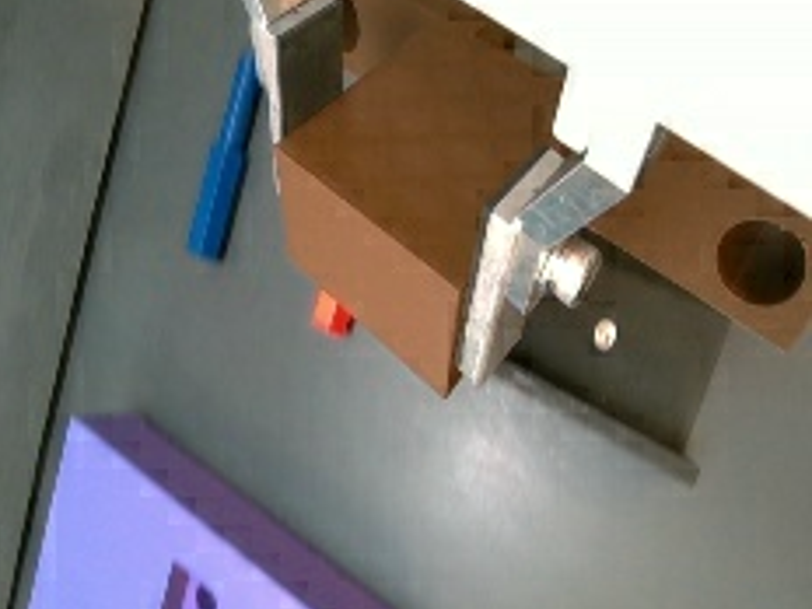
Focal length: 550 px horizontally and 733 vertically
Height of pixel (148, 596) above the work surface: 5.4 cm
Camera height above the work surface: 30.2 cm
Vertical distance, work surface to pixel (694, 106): 22.9 cm
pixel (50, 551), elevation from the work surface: 5.4 cm
